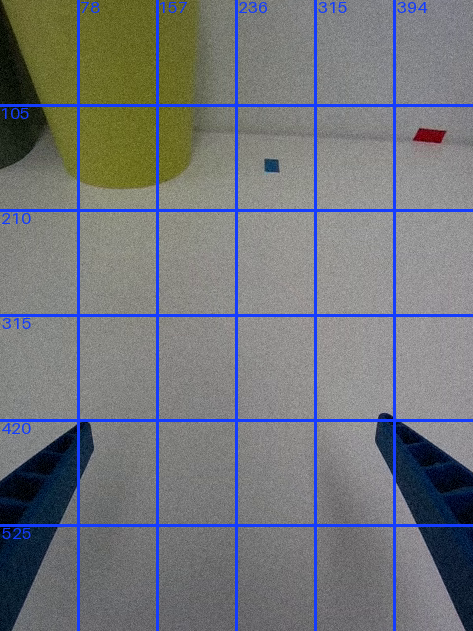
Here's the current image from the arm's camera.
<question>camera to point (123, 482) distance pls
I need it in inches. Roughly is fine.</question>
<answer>9 inches.</answer>
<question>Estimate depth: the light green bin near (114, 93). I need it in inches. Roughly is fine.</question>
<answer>15 inches.</answer>
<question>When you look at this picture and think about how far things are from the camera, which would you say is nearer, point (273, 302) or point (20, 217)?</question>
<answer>Point (273, 302).</answer>
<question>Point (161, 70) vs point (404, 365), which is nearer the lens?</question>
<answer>Point (404, 365).</answer>
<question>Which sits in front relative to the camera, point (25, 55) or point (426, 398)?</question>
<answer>Point (426, 398).</answer>
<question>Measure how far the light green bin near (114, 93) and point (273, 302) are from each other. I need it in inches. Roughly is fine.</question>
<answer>10 inches.</answer>
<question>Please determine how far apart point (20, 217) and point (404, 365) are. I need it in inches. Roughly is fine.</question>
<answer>16 inches.</answer>
